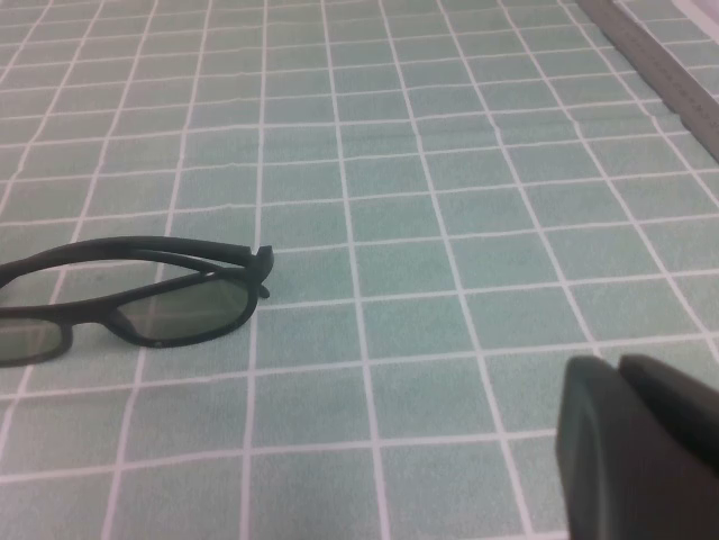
Q1. how far is the surface at (x=685, y=277) from the surface at (x=465, y=145) in real life
Tell me briefly.
A1. A string stretched from the surface at (x=465, y=145) to the surface at (x=685, y=277) would measure 14.8 cm.

Q2. Quick one: depth of the surface at (x=511, y=372)? Tell me briefly.
A2. Looking through the camera, the surface at (x=511, y=372) is about 27.8 cm away.

Q3. The surface at (x=685, y=277) is it farther from camera than the surface at (x=162, y=82)?
A3. no

Q4. What's the distance between the surface at (x=511, y=372) and the surface at (x=276, y=502)? Tell me briefly.
A4. The surface at (x=276, y=502) lies at a distance from the surface at (x=511, y=372) of about 10.8 cm.

